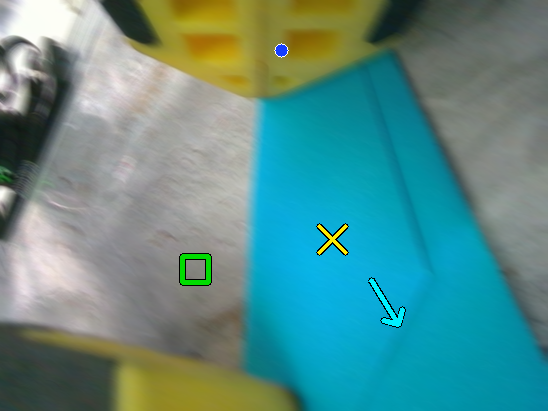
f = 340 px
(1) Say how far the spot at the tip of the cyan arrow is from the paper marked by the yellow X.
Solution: 2.1 centimetres
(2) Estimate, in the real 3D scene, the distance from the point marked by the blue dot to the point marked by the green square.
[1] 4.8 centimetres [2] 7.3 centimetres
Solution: 2
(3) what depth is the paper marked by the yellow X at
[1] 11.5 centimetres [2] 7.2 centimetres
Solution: 2
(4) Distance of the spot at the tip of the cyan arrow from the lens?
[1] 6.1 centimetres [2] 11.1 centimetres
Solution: 1
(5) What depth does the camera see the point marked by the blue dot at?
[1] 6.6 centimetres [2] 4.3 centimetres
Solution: 1
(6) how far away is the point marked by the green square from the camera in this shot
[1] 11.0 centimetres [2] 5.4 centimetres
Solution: 1
